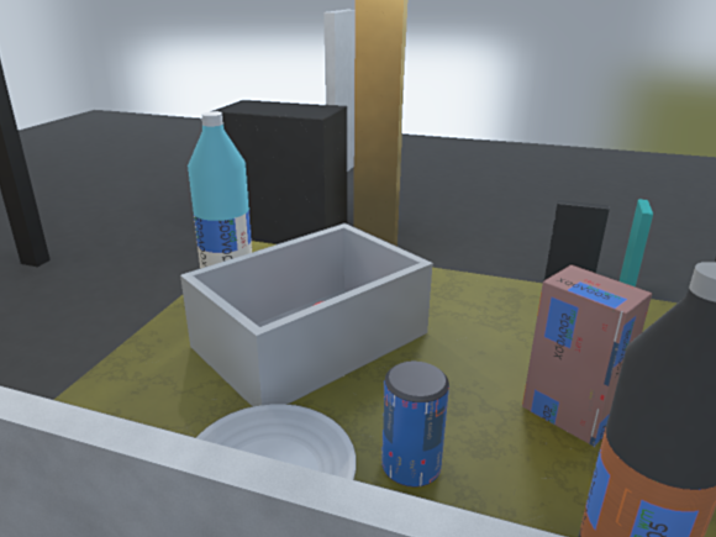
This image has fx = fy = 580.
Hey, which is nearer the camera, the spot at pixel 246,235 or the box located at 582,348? The box located at 582,348 is in front.
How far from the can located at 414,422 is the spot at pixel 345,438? The distance is about 4 inches.
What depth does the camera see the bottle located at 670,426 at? Looks like 16 inches.
